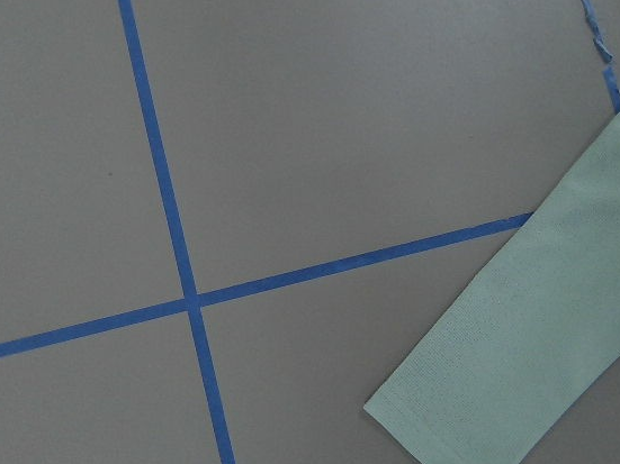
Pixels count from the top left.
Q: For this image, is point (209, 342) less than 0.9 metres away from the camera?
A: yep
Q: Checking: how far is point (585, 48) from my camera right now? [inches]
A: ~18.6 inches
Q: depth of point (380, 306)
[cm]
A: ~41.8 centimetres
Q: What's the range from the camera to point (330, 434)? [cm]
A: ~40.0 centimetres
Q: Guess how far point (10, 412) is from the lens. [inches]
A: ~14.9 inches
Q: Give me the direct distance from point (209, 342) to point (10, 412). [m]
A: ~0.150 metres
